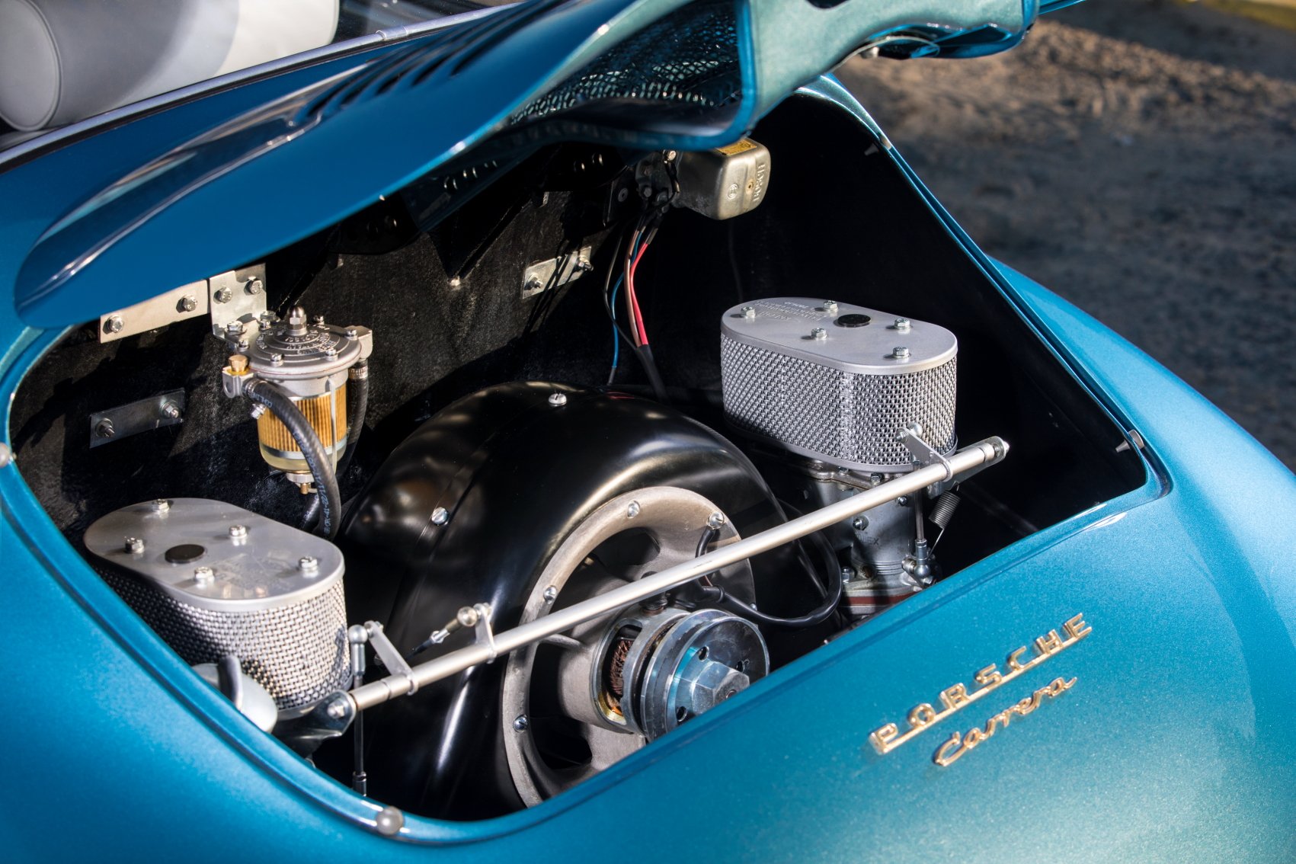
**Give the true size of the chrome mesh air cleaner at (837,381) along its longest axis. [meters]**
The object referred to as the chrome mesh air cleaner at (837,381) is roughly 0.18 m long.

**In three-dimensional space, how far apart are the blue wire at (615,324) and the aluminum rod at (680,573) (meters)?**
The vector from the blue wire at (615,324) to the aluminum rod at (680,573) has a length of 0.39 m.

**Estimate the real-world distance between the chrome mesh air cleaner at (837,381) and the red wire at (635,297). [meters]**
The red wire at (635,297) lies at a distance from the chrome mesh air cleaner at (837,381) of about 0.25 m.

